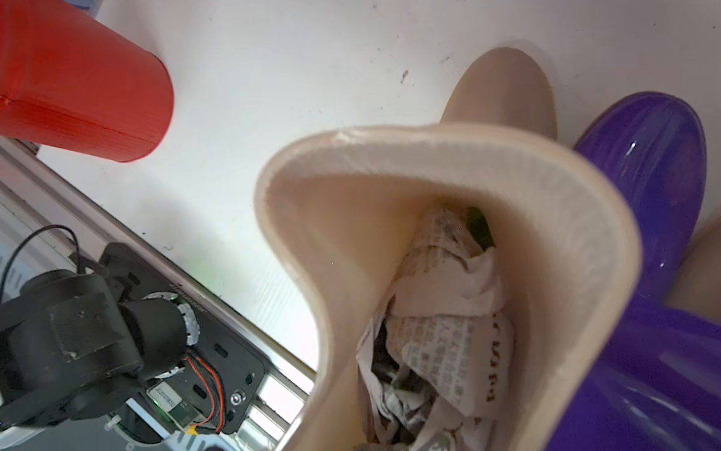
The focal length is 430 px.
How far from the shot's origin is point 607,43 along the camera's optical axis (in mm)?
307

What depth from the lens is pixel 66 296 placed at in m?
0.281

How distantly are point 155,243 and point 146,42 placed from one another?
185 millimetres

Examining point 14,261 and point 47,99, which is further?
point 14,261

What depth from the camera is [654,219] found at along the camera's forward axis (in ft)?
0.822

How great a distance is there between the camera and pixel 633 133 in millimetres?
254

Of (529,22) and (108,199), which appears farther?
(108,199)

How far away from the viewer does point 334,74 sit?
14.51 inches

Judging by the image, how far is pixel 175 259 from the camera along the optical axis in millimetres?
406

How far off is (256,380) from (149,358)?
0.085 meters

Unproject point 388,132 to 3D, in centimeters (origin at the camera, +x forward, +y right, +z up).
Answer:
(7.3, 0.5, 1.5)

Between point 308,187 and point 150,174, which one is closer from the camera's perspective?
point 308,187

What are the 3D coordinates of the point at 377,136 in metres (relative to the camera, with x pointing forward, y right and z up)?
(0.073, 0.003, 0.014)

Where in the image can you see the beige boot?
(442, 160)

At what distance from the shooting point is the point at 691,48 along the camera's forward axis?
291 mm

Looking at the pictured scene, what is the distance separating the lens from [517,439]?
0.073 meters

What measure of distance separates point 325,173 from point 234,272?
0.326 m

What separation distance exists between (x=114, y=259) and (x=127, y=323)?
118 millimetres
